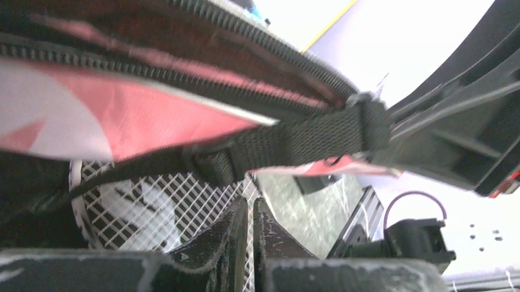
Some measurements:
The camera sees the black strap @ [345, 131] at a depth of 4.5 in.
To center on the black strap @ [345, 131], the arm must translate right.
